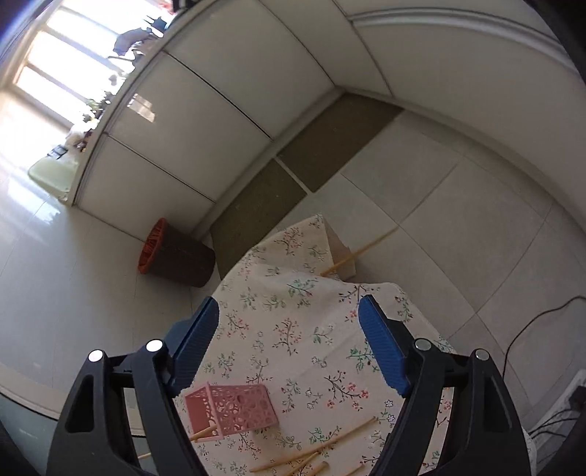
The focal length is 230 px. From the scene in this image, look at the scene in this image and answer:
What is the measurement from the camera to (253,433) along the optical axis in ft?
0.85

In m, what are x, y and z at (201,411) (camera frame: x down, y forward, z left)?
(0.240, 0.234, 0.126)

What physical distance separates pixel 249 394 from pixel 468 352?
1.408 feet

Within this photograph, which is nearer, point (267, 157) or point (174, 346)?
point (174, 346)

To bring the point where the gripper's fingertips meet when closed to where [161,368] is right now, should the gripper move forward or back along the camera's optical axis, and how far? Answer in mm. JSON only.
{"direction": "back", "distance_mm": 67}

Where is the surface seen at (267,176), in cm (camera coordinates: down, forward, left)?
(-30.6, 101.3, 10.2)

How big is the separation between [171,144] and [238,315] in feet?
2.58

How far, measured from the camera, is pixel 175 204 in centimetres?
97.5

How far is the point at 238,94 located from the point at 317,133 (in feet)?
1.26

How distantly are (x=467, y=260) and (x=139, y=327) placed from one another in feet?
3.50

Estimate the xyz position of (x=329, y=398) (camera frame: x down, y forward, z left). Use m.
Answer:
(0.192, 0.227, -0.049)

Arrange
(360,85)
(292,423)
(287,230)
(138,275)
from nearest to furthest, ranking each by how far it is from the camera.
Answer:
(292,423) → (287,230) → (360,85) → (138,275)

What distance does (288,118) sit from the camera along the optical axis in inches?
36.03

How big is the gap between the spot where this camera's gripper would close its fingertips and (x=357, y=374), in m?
0.17

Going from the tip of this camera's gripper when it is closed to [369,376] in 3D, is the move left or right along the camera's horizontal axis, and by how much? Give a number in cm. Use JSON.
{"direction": "right", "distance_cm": 8.9}

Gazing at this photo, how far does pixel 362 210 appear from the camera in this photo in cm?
62.9

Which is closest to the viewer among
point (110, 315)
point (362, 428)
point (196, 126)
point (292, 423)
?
point (362, 428)

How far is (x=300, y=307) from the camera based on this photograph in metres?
0.31

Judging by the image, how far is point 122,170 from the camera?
2.447 feet

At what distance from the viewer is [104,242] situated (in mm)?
782

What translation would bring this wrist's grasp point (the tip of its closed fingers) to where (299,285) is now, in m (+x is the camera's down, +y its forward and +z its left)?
(0.026, 0.191, -0.013)

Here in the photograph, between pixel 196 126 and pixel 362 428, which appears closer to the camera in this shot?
pixel 362 428

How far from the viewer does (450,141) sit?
504 mm

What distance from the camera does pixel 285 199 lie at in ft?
2.85

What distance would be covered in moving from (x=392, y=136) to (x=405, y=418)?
0.80 meters

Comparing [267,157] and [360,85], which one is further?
[267,157]

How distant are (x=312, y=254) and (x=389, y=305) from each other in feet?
0.70
